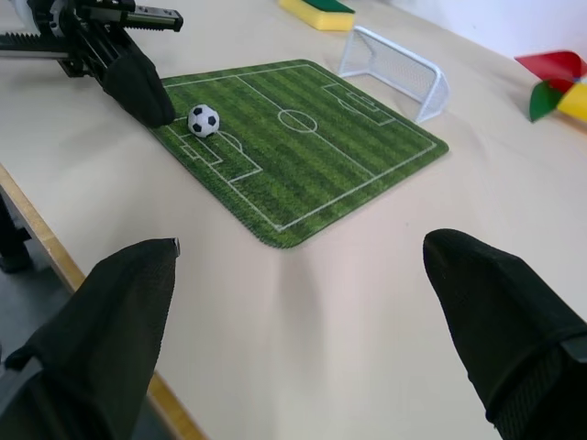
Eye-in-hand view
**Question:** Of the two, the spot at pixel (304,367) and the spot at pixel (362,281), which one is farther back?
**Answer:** spot at pixel (362,281)

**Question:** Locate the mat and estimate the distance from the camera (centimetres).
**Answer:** (321,155), 28 cm

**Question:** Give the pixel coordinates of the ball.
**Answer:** (204,119)

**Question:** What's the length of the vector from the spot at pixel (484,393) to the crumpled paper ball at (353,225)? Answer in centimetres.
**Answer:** no crumpled paper ball in this image

